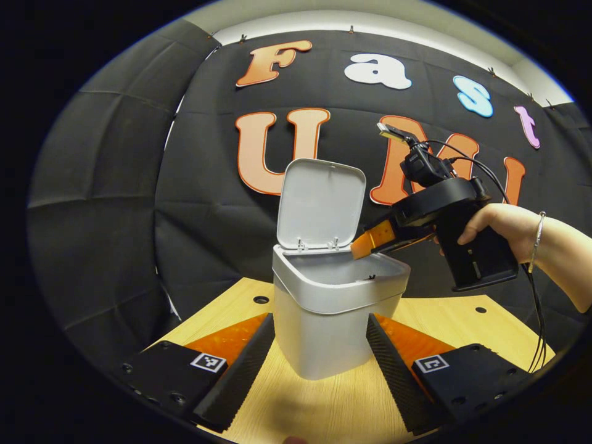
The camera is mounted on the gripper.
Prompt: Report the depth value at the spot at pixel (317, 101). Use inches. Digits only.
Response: 21.1

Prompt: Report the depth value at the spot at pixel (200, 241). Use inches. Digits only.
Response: 28.6

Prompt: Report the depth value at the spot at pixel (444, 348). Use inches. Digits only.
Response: 2.4

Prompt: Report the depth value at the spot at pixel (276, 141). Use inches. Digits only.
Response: 23.5

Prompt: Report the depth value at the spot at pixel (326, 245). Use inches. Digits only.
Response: 17.9

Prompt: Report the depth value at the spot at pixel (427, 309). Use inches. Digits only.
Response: 20.5

